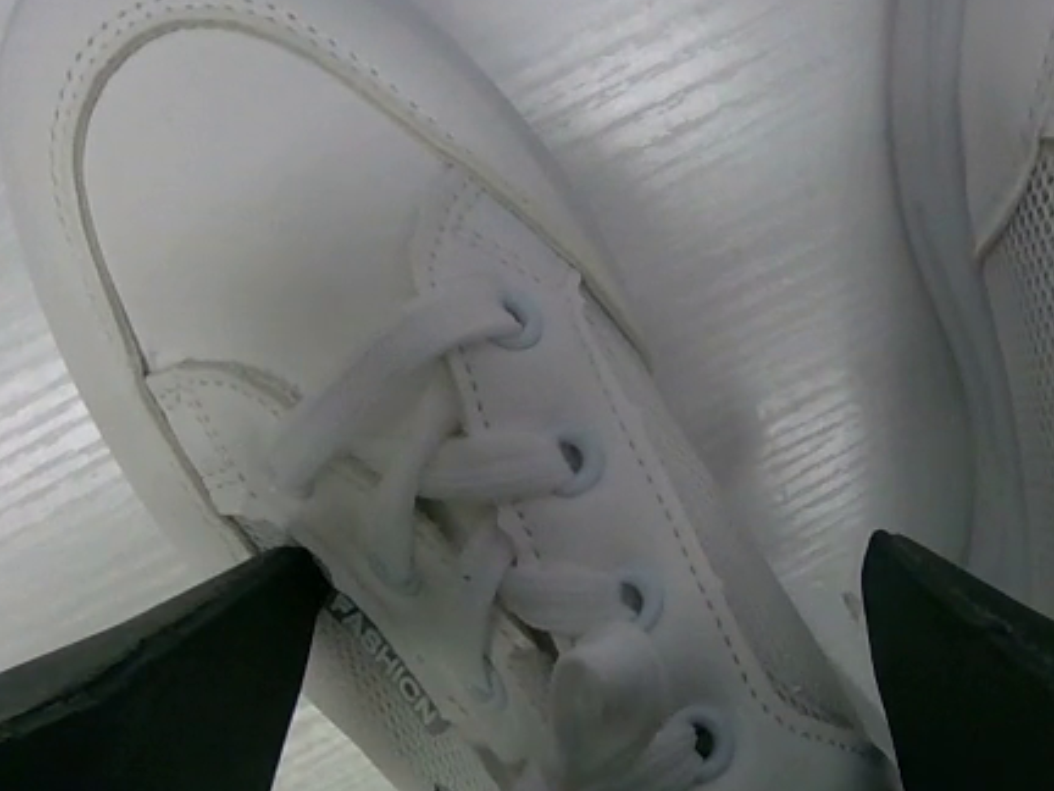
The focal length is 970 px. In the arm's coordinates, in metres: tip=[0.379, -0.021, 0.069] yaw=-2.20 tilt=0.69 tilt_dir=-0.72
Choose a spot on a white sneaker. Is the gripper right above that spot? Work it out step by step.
White sneaker: pixel (330, 294)
Where the gripper would land: (585, 561)
Gap right in the image ≈ -0.033 m
Gap up in the image ≈ 0.042 m
Image right, in the arm's axes = (cos(yaw), sin(yaw)) = (cos(-2.20), sin(-2.20)) = (-0.589, -0.808)
Image up, in the arm's axes = (-sin(yaw), cos(yaw)) = (0.808, -0.589)
Move = gap right × image right + gap up × image up = -0.033 × (-0.589, -0.808) + 0.042 × (0.808, -0.589) = (0.053, 0.002) m
Target = tip + move = (0.379, -0.021) + (0.053, 0.002) = (0.432, -0.019) m
Length of the move = √(0.053² + 0.002²) = 0.053 m
Lined up (within 0.02 m)? 0.053 ≥ 0.02, so no
